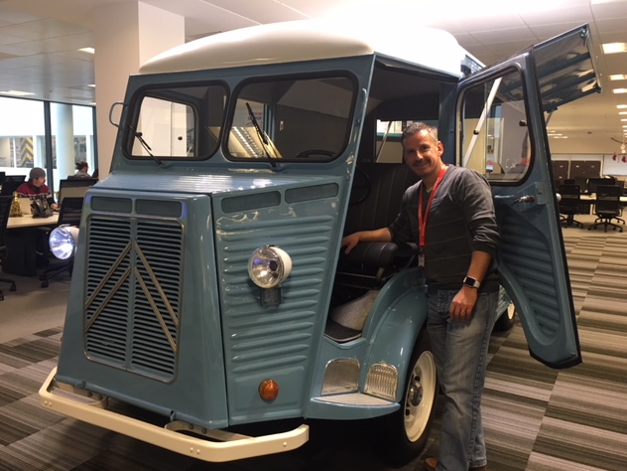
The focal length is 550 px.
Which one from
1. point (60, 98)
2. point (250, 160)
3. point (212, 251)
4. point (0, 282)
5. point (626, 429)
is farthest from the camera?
point (60, 98)

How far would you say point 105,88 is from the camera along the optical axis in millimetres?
6458

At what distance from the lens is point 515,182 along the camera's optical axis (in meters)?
2.68

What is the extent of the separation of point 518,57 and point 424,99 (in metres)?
1.39

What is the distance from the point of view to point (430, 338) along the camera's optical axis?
285 centimetres

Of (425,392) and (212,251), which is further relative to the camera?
(425,392)

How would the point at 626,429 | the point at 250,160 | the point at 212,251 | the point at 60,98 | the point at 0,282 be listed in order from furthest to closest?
the point at 60,98, the point at 0,282, the point at 626,429, the point at 250,160, the point at 212,251

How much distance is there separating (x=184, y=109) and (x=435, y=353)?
74.7 inches

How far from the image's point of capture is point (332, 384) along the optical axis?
2418mm

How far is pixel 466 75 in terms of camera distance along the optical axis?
347cm

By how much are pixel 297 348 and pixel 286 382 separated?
0.14m

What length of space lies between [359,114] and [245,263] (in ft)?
2.91

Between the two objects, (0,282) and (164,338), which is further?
(0,282)

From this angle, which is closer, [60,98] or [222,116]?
[222,116]

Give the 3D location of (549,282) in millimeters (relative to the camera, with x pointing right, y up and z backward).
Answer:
(1056, -211, -2457)

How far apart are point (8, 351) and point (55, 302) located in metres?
1.64

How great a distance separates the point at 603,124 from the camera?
20637 mm

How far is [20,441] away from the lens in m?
3.04

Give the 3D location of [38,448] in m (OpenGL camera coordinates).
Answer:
(-1.49, -1.15, -2.97)

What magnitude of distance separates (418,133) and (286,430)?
144 cm

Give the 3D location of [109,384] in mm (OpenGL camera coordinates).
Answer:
(-880, -640, -2369)

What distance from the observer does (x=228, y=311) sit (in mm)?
2157

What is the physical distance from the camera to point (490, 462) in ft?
9.44
